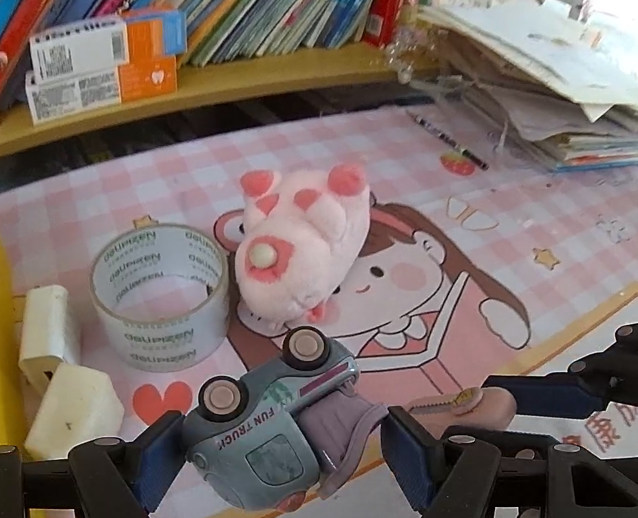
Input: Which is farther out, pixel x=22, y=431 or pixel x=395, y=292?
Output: pixel x=395, y=292
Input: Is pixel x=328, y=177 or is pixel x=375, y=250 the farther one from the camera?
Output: pixel x=375, y=250
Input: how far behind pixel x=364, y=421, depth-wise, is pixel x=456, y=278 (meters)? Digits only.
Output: 0.221
